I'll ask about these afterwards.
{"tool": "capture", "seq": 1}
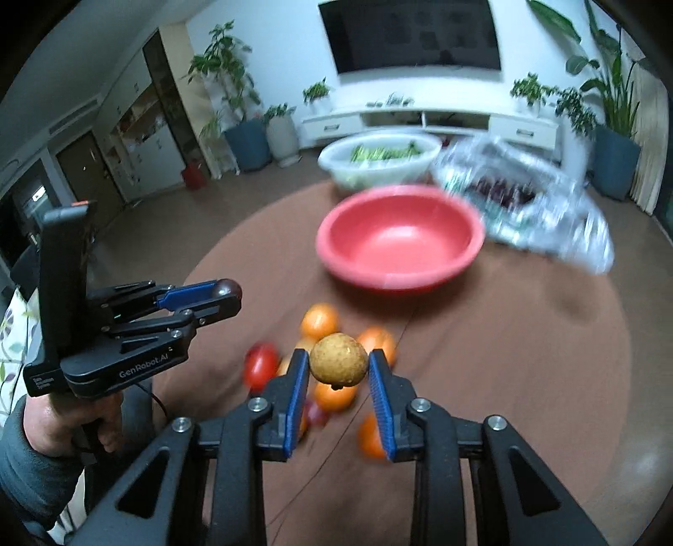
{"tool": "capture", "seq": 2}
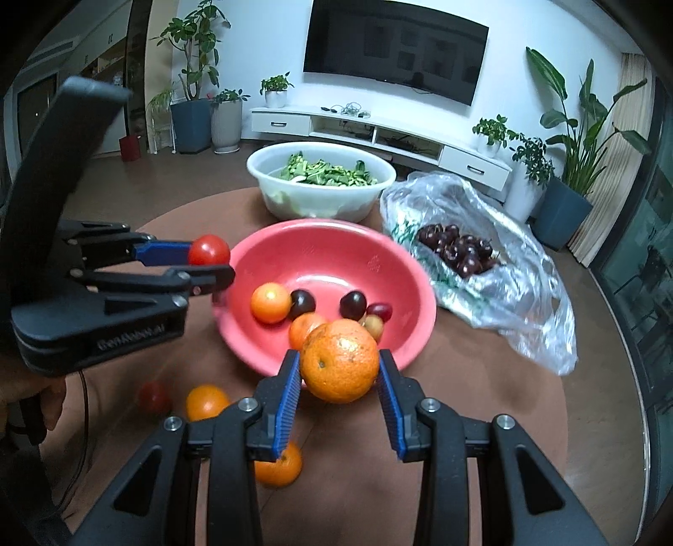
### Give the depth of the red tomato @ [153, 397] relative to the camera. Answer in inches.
6.0 inches

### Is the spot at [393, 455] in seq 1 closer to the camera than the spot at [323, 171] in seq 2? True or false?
true

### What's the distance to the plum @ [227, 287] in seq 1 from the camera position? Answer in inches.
7.7 inches

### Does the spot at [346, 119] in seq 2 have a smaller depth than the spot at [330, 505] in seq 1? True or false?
false

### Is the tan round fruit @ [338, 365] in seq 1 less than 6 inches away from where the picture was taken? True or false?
true

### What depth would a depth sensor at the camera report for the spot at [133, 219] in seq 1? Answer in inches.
112.0 inches

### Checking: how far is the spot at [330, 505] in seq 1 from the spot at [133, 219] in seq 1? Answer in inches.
166.6 inches

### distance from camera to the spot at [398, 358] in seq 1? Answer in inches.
9.1 inches

